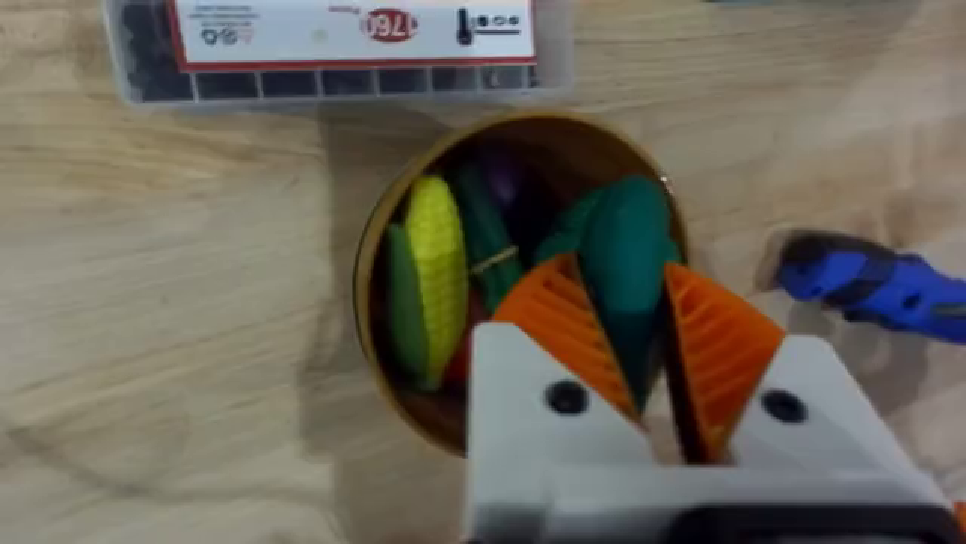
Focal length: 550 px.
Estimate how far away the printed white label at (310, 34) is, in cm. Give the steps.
Physical size: about 15.0 cm
Edge pixels: (180, 34), (532, 34)
Size in the image = 532 - 180 = 352 px
Distance = focal length * physical size / size in the image = 550 * 15.0 / 352 = 23.4 cm
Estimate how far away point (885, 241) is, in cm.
42.0
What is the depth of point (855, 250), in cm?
36.2
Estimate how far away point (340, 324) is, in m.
0.282
